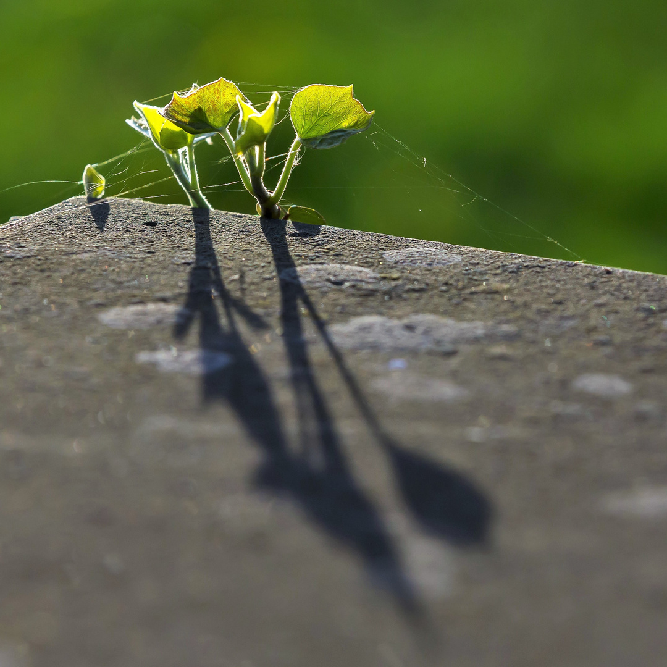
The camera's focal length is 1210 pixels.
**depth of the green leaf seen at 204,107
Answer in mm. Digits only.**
155

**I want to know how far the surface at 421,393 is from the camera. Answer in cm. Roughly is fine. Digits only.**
12

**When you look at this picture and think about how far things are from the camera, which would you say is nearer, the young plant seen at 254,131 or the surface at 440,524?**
surface at 440,524

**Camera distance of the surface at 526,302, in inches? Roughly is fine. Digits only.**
6

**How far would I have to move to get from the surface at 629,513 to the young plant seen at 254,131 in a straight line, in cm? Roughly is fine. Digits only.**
8

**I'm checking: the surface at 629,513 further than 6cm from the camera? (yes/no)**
yes

